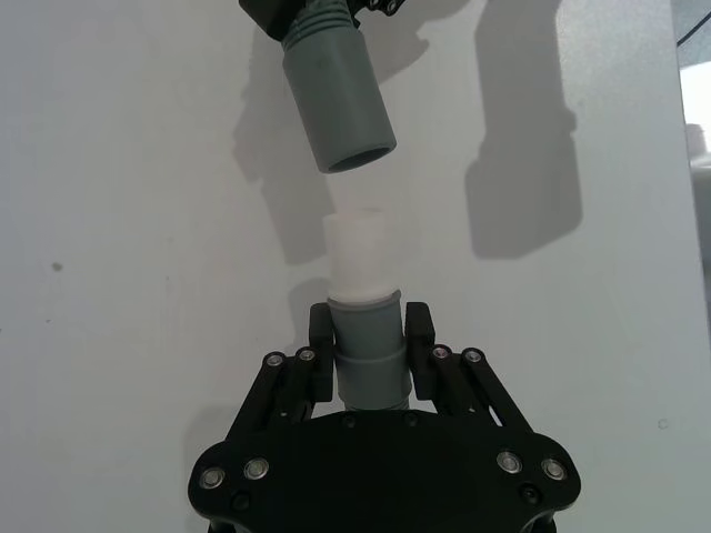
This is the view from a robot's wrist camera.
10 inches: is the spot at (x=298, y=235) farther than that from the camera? no
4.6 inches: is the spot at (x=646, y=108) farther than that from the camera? yes
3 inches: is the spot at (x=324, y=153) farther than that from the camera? yes
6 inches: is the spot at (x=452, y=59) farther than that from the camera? yes
